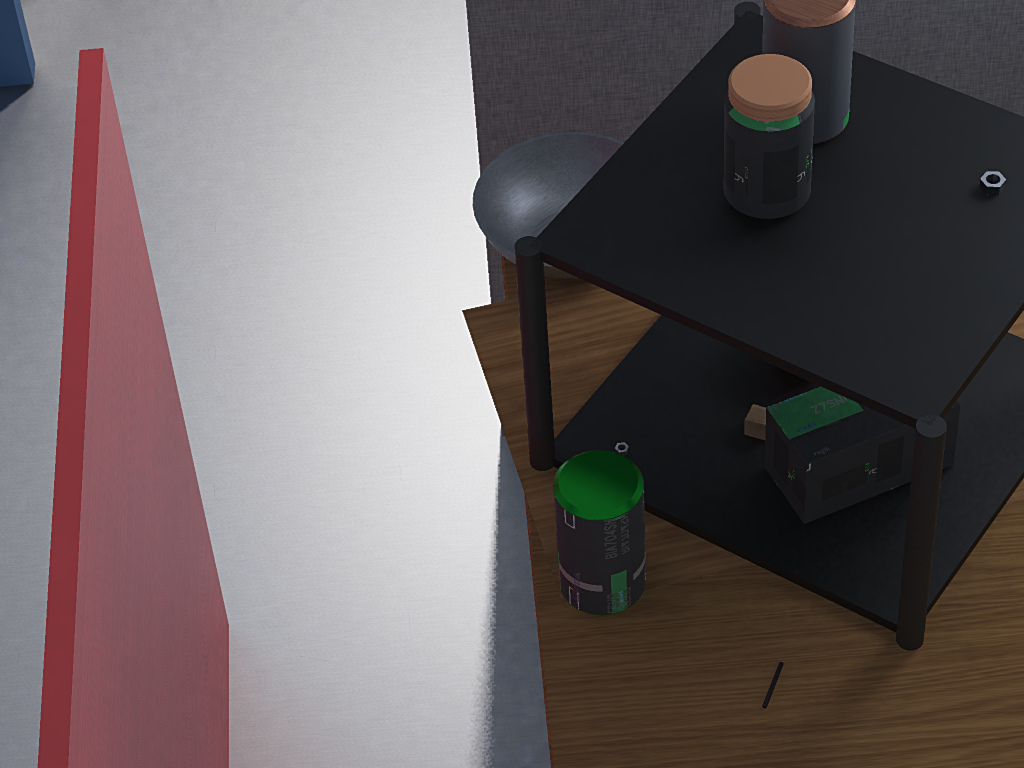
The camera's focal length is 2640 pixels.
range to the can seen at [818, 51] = 6.2 feet
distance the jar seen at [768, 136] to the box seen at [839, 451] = 0.9 feet
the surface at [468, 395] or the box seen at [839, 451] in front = the box seen at [839, 451]
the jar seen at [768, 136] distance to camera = 6.1 feet
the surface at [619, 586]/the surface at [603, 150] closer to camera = the surface at [619, 586]
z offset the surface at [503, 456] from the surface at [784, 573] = 3.0 feet
